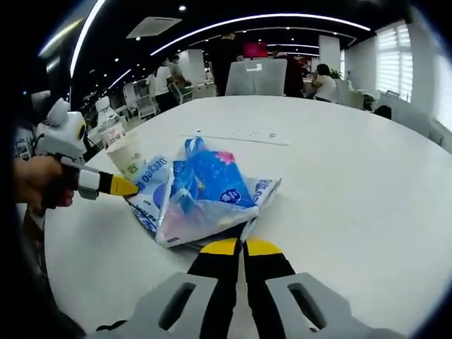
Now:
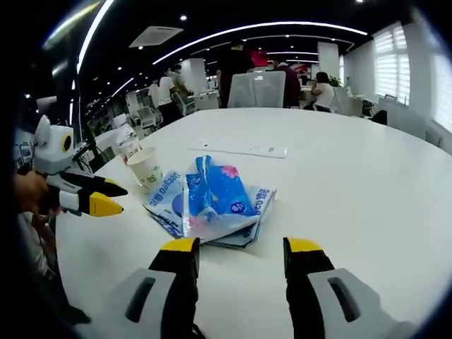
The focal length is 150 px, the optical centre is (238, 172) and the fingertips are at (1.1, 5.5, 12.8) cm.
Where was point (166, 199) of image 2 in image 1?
[148, 189]
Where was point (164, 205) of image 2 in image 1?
[144, 196]
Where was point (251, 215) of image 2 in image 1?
[247, 206]
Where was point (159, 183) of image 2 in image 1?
[142, 171]
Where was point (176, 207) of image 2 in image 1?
[157, 198]
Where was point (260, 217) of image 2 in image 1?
[259, 210]
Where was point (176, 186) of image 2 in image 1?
[161, 174]
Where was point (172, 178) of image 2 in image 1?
[158, 164]
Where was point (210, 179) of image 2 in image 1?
[197, 161]
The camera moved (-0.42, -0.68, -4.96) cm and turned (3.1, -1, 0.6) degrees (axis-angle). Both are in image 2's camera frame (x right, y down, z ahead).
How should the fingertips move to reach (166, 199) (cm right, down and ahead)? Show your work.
Match in image 1: (148, 189)
Lens distortion: too large to triangulate
Depth: about 25.2 cm
Right of the camera: about -13.3 cm
Down from the camera: about 5.0 cm
Offset = (right, down, depth) - fingertips = (-13.3, 5.0, 25.2) - (1.1, 5.5, 12.8) = (-14.4, -0.5, 12.4) cm
Would closing now pinch that exact spot? no
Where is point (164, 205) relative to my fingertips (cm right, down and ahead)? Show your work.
Match in image 1: (144, 196)
Lens distortion: too large to triangulate
Depth: about 24.0 cm
Right of the camera: about -13.2 cm
Down from the camera: about 6.0 cm
Offset = (right, down, depth) - fingertips = (-13.2, 6.0, 24.0) - (1.1, 5.5, 12.8) = (-14.3, 0.5, 11.2) cm
Would closing now pinch that exact spot? no
